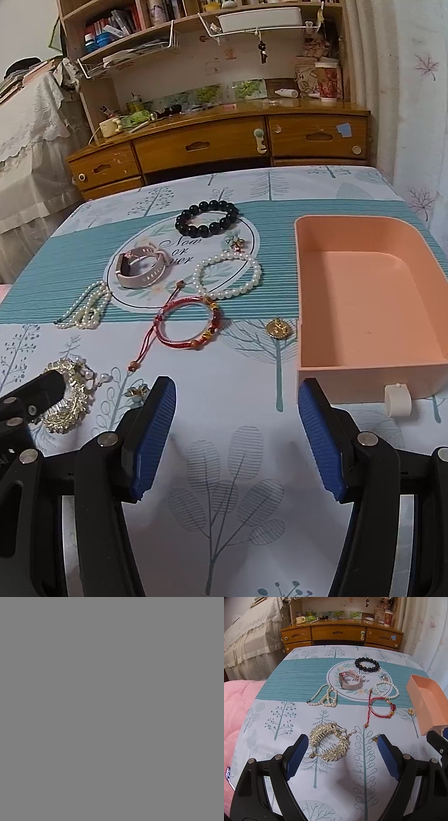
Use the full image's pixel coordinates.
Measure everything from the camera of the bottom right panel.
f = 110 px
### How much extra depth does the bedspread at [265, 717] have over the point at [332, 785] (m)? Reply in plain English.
Roughly 0.09 m.

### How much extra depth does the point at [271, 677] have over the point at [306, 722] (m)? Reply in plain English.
Roughly 0.11 m.

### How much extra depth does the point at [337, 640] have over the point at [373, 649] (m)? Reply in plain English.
Roughly 0.38 m.

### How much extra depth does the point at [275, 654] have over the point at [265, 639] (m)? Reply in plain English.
Roughly 0.20 m.

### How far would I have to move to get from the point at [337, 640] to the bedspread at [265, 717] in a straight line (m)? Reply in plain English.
It comes to 0.91 m.

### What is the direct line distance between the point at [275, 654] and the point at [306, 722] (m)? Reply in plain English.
About 1.15 m, straight-line.

